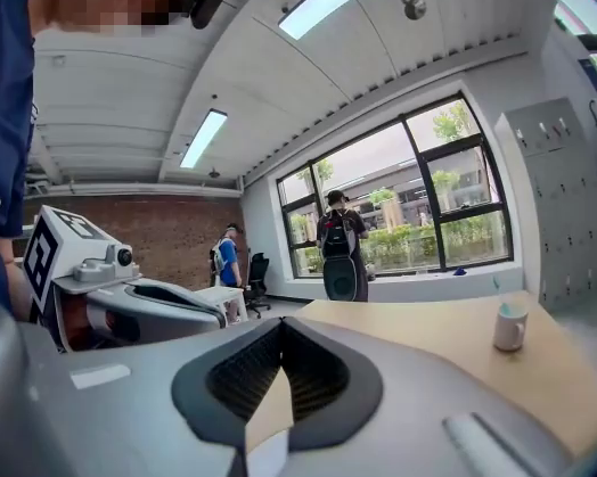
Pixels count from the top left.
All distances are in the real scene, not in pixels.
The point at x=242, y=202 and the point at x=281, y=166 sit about 142 centimetres from each other.
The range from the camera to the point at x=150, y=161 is 197 centimetres.
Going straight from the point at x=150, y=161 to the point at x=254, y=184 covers 200 centimetres.
